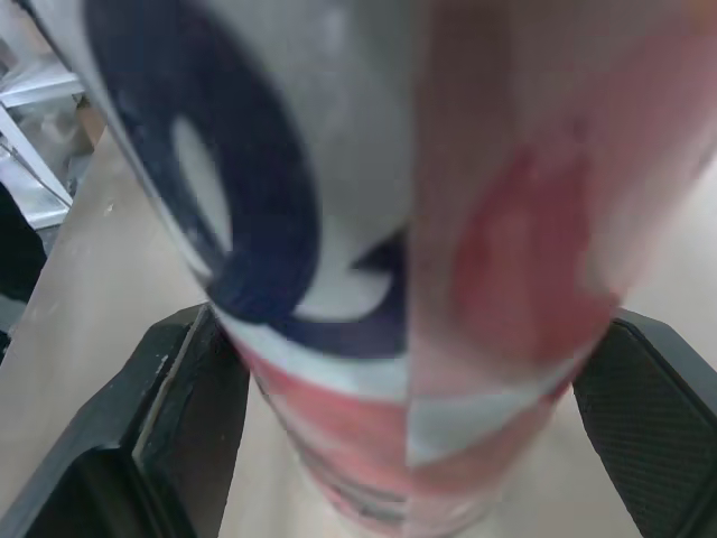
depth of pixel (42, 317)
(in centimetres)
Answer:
~17.5 cm
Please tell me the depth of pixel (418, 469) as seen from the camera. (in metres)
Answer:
~0.068 m
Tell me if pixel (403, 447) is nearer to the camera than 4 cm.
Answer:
No
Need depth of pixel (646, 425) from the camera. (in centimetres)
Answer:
~6.8 cm
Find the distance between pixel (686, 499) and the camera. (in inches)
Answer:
~2.4 in
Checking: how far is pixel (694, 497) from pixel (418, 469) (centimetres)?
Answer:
~3.8 cm
